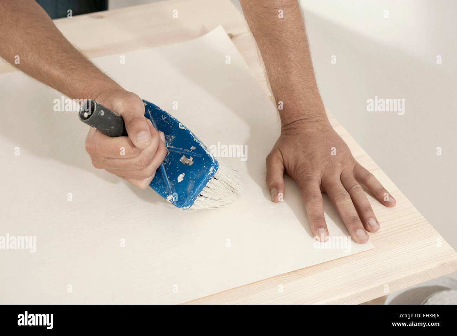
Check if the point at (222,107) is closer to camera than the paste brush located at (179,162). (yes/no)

No.

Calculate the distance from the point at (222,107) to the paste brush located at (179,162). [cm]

I get 20.6 cm.

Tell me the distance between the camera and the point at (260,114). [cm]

80.5 cm or so.

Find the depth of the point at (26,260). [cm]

Estimated at 62.9 cm.

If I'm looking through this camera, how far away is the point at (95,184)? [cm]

Around 71.3 cm.

